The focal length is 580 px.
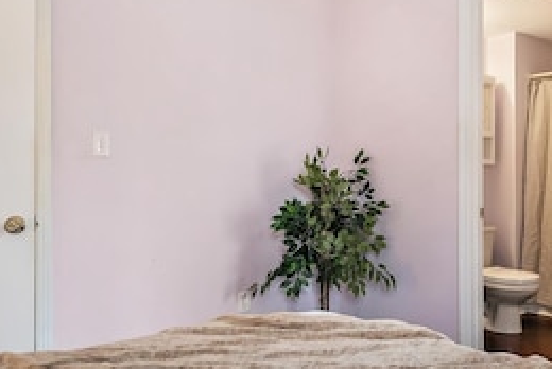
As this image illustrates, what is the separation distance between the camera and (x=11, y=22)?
8.93 ft

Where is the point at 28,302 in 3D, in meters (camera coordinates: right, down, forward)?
(-0.98, 0.50, 2.76)

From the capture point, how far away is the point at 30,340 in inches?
110

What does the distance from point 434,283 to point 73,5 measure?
7.35ft

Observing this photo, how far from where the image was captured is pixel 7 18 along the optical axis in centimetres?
271

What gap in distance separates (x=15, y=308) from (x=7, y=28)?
1152 millimetres

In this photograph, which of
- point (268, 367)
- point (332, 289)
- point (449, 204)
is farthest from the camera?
point (332, 289)

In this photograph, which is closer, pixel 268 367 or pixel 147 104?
pixel 268 367

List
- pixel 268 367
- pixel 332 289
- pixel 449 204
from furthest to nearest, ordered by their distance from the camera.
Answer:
pixel 332 289
pixel 449 204
pixel 268 367

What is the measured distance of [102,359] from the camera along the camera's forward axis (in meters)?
1.70

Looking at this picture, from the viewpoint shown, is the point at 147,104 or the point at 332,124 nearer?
the point at 147,104

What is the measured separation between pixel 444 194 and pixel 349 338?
153 cm

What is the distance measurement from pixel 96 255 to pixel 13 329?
0.46m

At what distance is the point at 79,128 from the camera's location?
2998 millimetres

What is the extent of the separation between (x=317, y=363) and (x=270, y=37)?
242 cm

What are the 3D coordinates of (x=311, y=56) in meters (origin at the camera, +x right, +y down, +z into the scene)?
(0.25, -0.81, 3.71)

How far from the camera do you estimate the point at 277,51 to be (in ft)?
11.7

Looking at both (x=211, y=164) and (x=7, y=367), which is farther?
(x=211, y=164)

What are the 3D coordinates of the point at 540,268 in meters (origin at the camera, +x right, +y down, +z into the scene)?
(2.15, 0.69, 4.35)

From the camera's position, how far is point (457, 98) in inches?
115

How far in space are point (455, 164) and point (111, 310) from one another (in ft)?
6.05

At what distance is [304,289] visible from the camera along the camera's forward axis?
353 centimetres

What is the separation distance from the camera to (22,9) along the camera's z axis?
8.98ft
